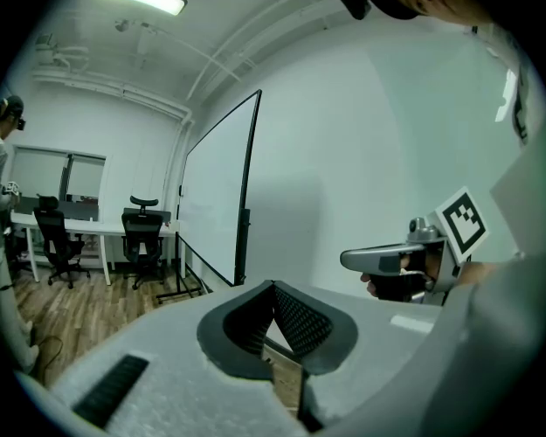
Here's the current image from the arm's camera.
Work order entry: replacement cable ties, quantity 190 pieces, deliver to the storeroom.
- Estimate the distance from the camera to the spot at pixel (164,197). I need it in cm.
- 191 cm.
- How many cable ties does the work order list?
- 190 pieces
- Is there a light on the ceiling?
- Yes, there is.
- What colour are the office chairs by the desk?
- The office chairs are black.
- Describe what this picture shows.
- A wide-angle view from a gripper shows a room with a whiteboard on a stand, a desk with office chairs, a person at the left edge, and a hand holding a device with a square black-and-white marker on the right.
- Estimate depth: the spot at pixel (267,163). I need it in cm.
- 104 cm.
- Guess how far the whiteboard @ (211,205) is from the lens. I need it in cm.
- 65 cm.
